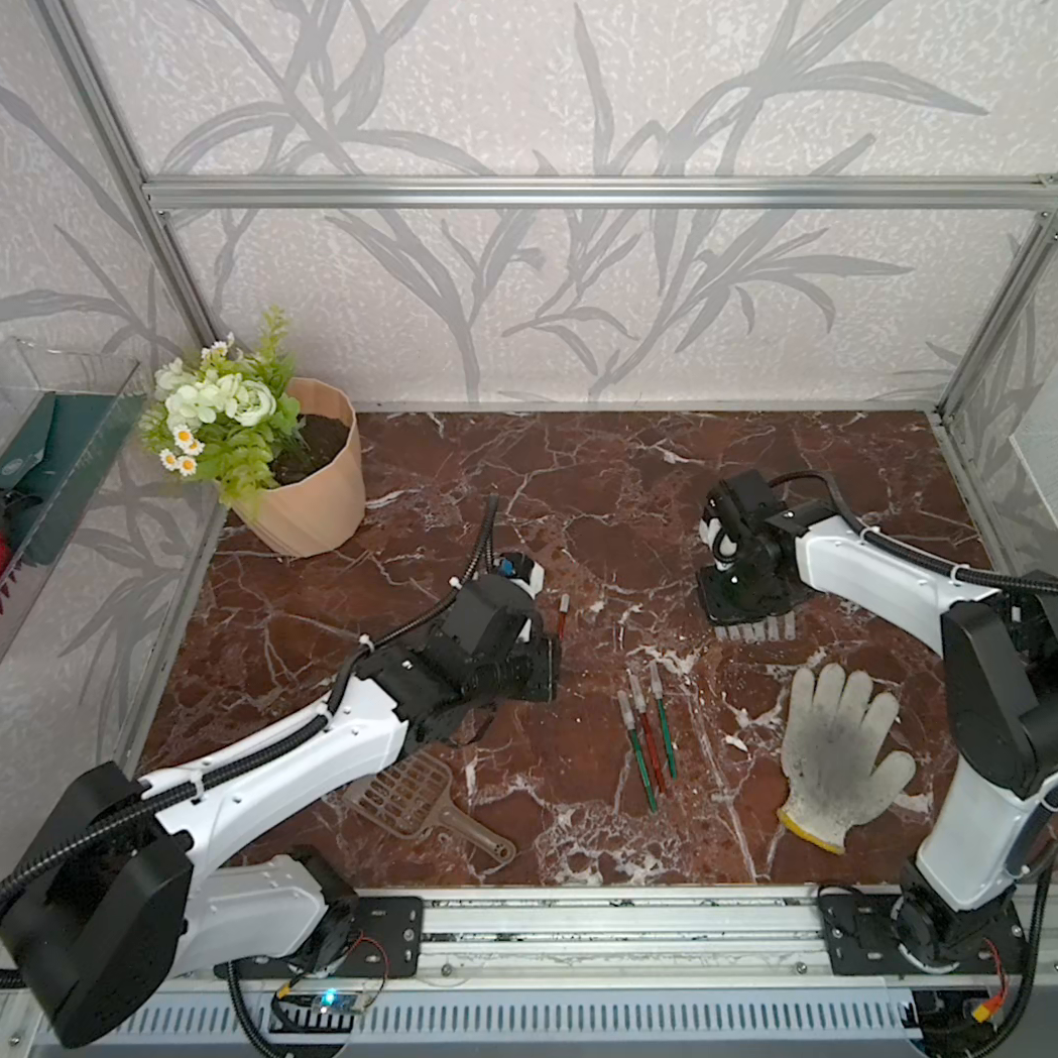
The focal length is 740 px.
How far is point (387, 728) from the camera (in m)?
0.552
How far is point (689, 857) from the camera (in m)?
0.803
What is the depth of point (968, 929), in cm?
65.4
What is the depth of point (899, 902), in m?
0.684
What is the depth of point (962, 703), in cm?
51.5
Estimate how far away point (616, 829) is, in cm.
82.1
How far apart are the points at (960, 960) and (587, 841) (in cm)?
36.6
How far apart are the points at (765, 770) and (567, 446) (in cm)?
55.3
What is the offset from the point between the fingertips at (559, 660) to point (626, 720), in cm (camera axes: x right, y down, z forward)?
8.1, 8.7, 5.7
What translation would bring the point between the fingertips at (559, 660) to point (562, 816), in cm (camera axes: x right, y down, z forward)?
0.3, 17.3, -0.8
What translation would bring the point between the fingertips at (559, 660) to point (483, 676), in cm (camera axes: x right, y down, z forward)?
-6.8, -2.6, -16.3
